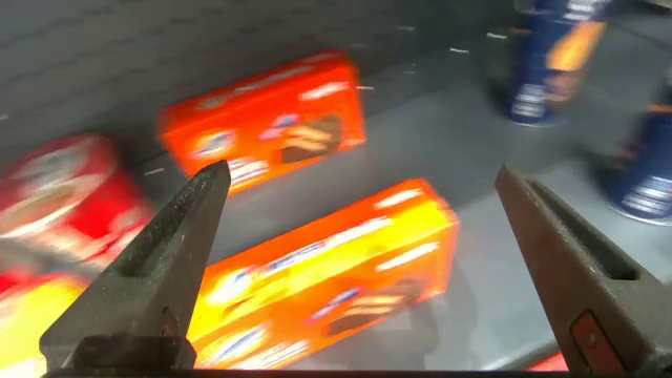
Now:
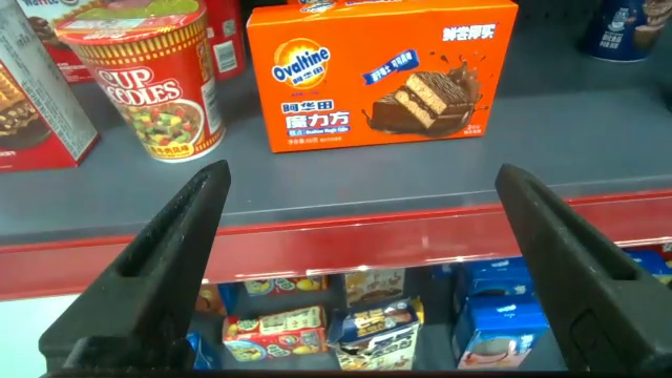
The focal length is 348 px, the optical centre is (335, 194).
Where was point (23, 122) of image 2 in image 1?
out of view
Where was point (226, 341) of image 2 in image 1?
out of view
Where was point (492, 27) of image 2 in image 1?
[431, 244]
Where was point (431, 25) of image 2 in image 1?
[366, 269]
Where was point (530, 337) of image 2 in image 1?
hidden
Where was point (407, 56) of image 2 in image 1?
[348, 293]
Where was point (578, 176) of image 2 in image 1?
[542, 332]
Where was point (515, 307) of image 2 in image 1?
hidden
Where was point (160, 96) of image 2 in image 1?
out of view
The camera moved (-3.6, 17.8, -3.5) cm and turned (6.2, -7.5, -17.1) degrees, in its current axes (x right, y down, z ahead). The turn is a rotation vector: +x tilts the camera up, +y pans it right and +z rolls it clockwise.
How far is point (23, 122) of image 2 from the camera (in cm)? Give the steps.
Match in image 1: out of view, so can't triangulate
Depth by eye ≈ 25.9 cm
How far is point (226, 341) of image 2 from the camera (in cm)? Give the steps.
Match in image 1: out of view, so can't triangulate
Depth by eye ≈ 53.3 cm
